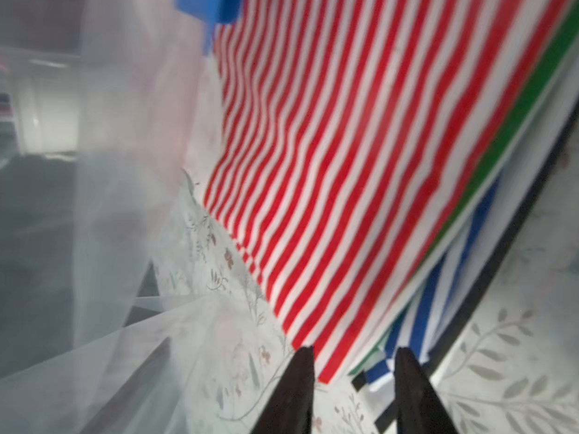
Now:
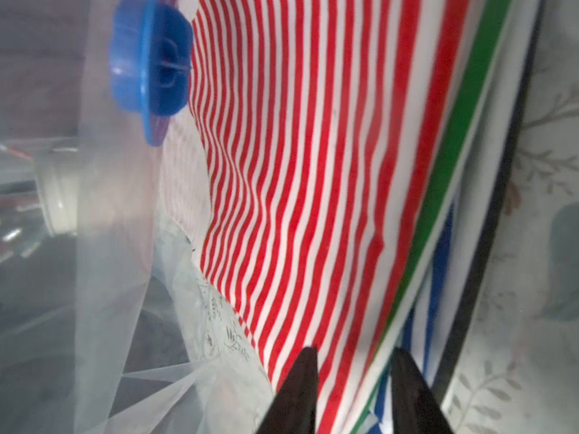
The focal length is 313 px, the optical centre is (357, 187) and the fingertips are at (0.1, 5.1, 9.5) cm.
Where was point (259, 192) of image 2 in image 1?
[287, 127]
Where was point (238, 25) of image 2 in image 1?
out of view
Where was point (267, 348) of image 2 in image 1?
[277, 284]
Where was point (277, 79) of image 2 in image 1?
[329, 10]
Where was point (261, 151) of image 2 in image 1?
[295, 85]
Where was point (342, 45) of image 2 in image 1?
out of view
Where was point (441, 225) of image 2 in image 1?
[498, 172]
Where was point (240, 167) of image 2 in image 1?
[266, 101]
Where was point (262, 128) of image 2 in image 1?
[301, 61]
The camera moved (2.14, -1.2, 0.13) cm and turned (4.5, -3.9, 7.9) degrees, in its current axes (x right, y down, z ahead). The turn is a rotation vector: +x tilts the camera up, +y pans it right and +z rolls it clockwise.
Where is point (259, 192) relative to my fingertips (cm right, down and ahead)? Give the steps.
Same point in image 1: (287, 127)
Lens distortion: small
With the camera's turn undone = (287, 127) rotated by (-4.5, 3.9, -7.9) degrees = (304, 161)
Shift in x = 304 - 259 = 45 px
Pixels from centre = 304 - 357 = -53 px
Depth = (focal length * move right - pixels from centre * move ahead) / shift = (313 * 2.14 - (-53) * 0.13) / 45 = (669.82 - (-6.89)) / 45 = 676.71 / 45 = 15.0 cm
Right of the camera = (x - centre x) * depth / focal length = (259 - 357) * 15.0 / 313 = -4.7 cm
Down from the camera = (y - centre y) * depth / focal length = (192 - 187) * 15.0 / 313 = 0.2 cm
From the fingertips = (right, down, depth) - fingertips = (-4.7, 0.2, 15.0) - (0.1, 5.1, 9.5) = (-4.8, -4.9, 5.5) cm
Between the fingers? no
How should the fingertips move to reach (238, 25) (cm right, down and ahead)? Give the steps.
Same point in image 1: out of view, so can't triangulate
Depth ~ 13.1 cm
Right of the camera ~ -5.0 cm
Down from the camera ~ -6.3 cm
From the fingertips = (right, down, depth) - fingertips = (-5.0, -6.3, 13.1) - (0.1, 5.1, 9.5) = (-5.1, -11.4, 3.6) cm
Between the fingers? no
